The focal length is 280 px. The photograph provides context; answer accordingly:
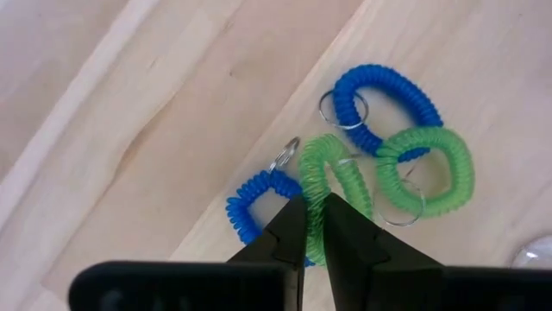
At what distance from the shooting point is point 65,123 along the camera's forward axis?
14.2cm

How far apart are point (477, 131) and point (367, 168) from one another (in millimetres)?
63

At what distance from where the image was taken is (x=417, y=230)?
0.150 metres

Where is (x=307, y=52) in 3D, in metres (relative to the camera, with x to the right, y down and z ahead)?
(0.015, -0.054, 0.142)

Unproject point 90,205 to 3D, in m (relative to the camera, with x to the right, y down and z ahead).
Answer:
(-0.099, 0.025, 0.146)

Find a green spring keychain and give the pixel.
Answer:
[332, 176]

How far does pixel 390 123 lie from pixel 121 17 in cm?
14.7

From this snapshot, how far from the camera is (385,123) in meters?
0.144

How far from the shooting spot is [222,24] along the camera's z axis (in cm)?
14.1

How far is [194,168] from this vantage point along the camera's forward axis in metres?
0.145

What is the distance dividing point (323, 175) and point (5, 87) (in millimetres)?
164

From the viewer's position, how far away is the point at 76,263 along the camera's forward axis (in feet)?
0.484

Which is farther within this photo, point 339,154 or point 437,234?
point 437,234

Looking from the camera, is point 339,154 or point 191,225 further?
point 191,225

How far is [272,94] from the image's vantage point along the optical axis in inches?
5.65

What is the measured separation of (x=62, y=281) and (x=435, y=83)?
224mm

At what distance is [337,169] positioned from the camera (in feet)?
0.425
